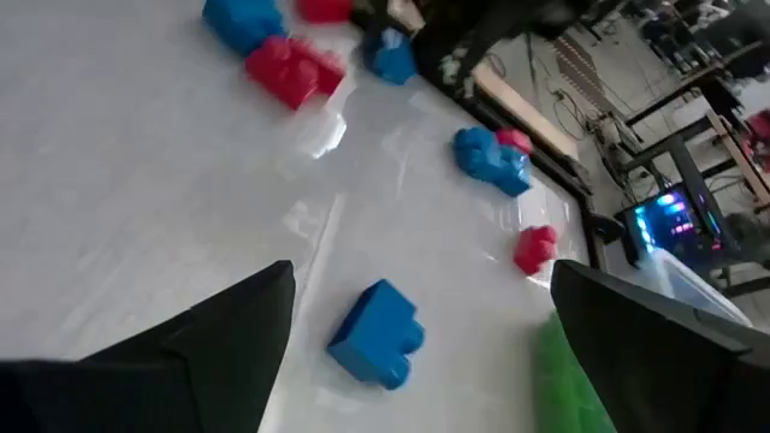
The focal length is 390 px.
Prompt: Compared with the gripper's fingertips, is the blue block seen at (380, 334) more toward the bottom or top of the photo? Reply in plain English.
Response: The blue block seen at (380, 334) is nearer the bottom of the photo than the gripper's fingertips.

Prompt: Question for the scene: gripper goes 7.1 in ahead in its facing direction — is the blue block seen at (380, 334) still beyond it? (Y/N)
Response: N

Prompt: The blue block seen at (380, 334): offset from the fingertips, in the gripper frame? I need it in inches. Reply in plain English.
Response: Using the gripper's own axes, the move from the fingertips to the blue block seen at (380, 334) is 0.6 in left, 4.9 in down and 5.5 in forward.

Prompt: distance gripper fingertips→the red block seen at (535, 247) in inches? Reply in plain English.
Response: From the end effector fingertips to the red block seen at (535, 247) it is 15.8 in.

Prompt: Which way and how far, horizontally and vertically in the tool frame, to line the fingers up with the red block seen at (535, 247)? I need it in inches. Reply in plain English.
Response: To line the gripper up with the red block seen at (535, 247) in its own frame, it should move 6.7 in right and 5.7 in down.

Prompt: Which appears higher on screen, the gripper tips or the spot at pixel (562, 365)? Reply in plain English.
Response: In the shot, the gripper tips appear higher than the spot at pixel (562, 365).

